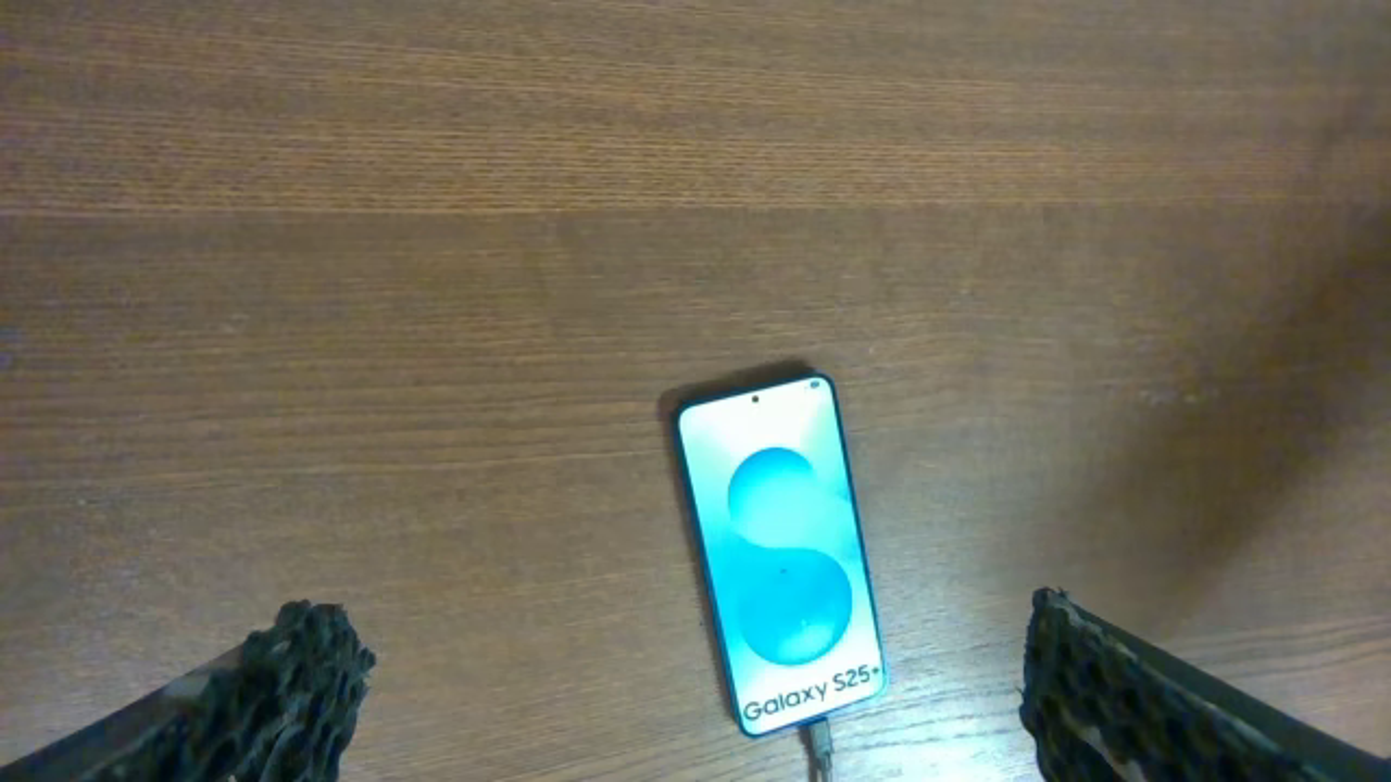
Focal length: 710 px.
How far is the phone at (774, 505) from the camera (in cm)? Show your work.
True size ≈ 15.5 cm
Endpoints: (750, 389), (819, 714)
Size in the image = sqrt((819 - 750)^2 + (714 - 389)^2) = 332 px
Distance = focal length * true size / size in the image = 710 * 15.5 / 332 = 33.1 cm
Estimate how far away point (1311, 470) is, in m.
0.406
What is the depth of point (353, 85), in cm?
27.2
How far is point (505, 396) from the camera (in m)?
0.292
